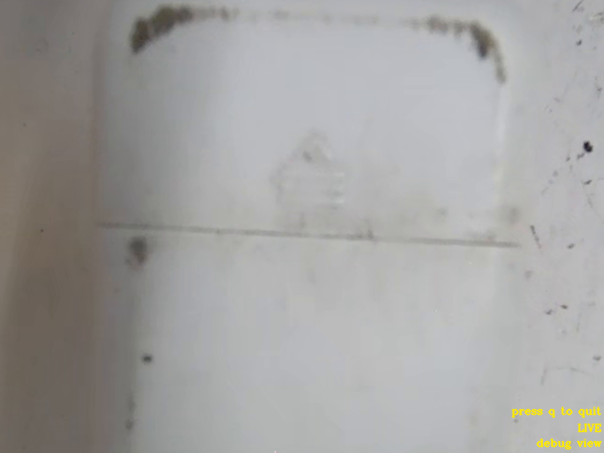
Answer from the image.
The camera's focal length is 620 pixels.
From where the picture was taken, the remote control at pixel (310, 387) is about 74 mm away.
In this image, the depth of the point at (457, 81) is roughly 74 mm.
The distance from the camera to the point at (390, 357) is 74 mm.
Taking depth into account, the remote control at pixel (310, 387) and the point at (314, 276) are 13 mm apart.
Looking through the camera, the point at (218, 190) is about 74 mm away.
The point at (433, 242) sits 75 mm from the camera.
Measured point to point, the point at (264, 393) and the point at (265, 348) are 5 mm apart.
